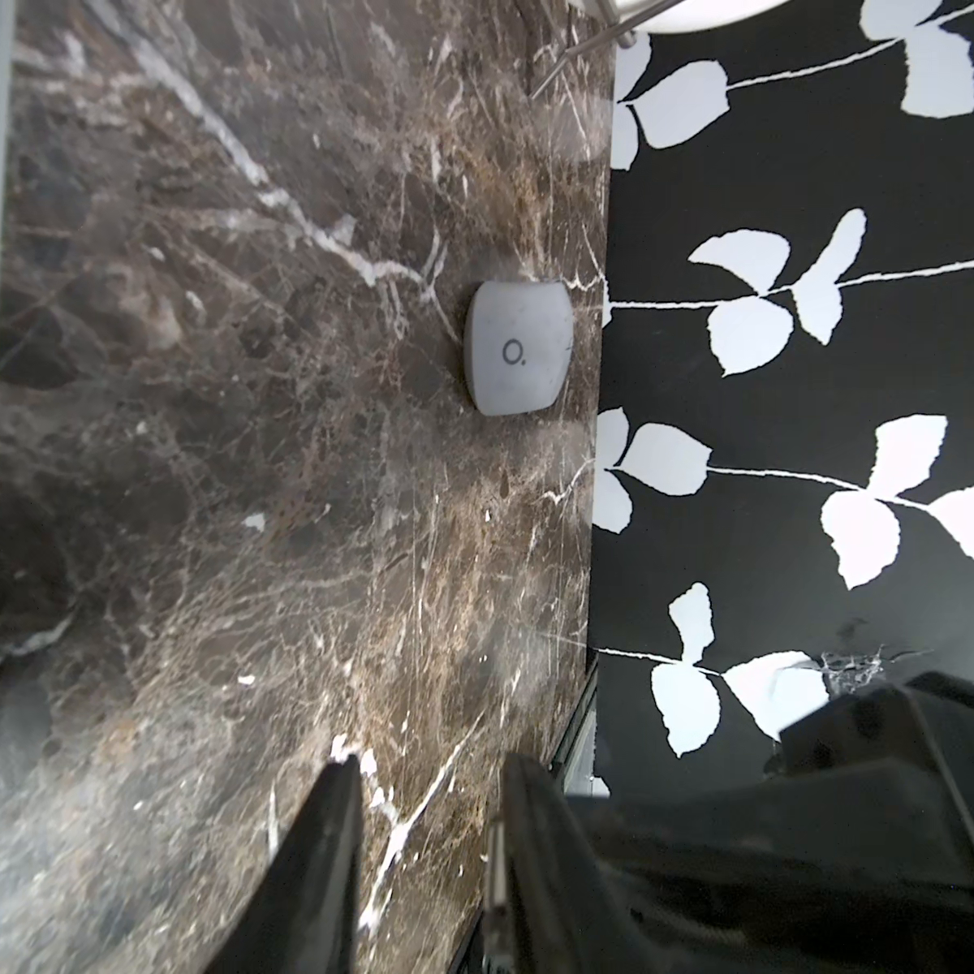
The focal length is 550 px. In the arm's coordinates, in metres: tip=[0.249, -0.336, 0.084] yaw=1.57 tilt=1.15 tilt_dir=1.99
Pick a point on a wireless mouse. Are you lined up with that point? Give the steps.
Wireless mouse: at (518, 350)
Where the gripper would land if it went straight down: (156, 695)
Gap right in the image ≈ 0.171 m
Gap up in the image ≈ 0.090 m
Image right, in the arm's axes = (cos(yaw), sin(yaw)) = (cos(1.57), sin(1.57)) = (0.001, 1.000)
Image up, in the arm's axes = (-sin(yaw), cos(yaw)) = (-1.000, 0.001)
Move = gap right · image right + gap up · image up = 0.171 · (0.001, 1.000) + 0.090 · (-1.000, 0.001) = (-0.090, 0.171) m
Goal = tip + move = (0.249, -0.336) + (-0.090, 0.171) = (0.159, -0.165) m
Length of the move = √((-0.090)² + 0.171²) = 0.193 m
Lined up (within 0.02 m)? 0.193 ≥ 0.02, so no
